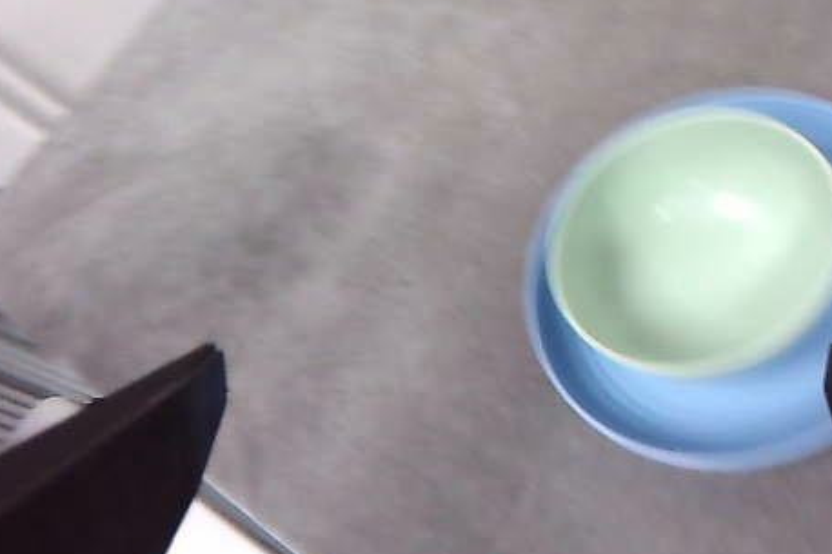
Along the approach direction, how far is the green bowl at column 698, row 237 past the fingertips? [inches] About 11.2 inches.
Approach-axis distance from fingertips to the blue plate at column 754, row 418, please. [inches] About 7.9 inches.
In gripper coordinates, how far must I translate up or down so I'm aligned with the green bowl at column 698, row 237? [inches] Down by 4.5 inches.
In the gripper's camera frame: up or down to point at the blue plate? Down.
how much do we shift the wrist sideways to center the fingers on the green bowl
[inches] Right by 3.6 inches.
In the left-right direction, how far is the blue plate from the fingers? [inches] Right by 4.0 inches.
